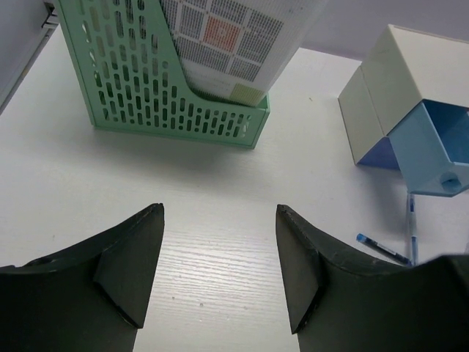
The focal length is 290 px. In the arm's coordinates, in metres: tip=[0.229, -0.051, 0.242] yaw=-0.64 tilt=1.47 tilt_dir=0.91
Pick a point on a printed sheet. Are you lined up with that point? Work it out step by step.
Printed sheet: pixel (228, 37)
Where the gripper would land if lowered vertically: (181, 298)
Error right in the image ~ 0.010 m
Error up in the image ~ 0.222 m
Image right, in the arm's axes = (cos(yaw), sin(yaw)) = (cos(-0.64), sin(-0.64)) = (0.802, -0.597)
Image up, in the arm's axes = (-sin(yaw), cos(yaw)) = (0.597, 0.802)
Move = error right * image right + error up * image up = 0.010 * (0.802, -0.597) + 0.222 * (0.597, 0.802) = (0.141, 0.172) m
Target = tip + move = (0.229, -0.051) + (0.141, 0.172) = (0.370, 0.121) m
Distance to move = sqrt(0.141**2 + 0.172**2) = 0.222 m
Lined up (within 0.02 m)? 0.222 >= 0.02, so no
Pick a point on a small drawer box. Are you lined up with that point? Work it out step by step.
Small drawer box: pixel (396, 81)
Where the gripper would land if lowered vertically: (181, 298)
Error right in the image ~ 0.276 m
Error up in the image ~ 0.288 m
Image right, in the arm's axes = (cos(yaw), sin(yaw)) = (cos(-0.64), sin(-0.64)) = (0.802, -0.597)
Image up, in the arm's axes = (-sin(yaw), cos(yaw)) = (0.597, 0.802)
Move = error right * image right + error up * image up = 0.276 * (0.802, -0.597) + 0.288 * (0.597, 0.802) = (0.393, 0.066) m
Target = tip + move = (0.229, -0.051) + (0.393, 0.066) = (0.622, 0.015) m
Distance to move = sqrt(0.393**2 + 0.066**2) = 0.399 m
Lined up (within 0.02 m)? 0.399 >= 0.02, so no
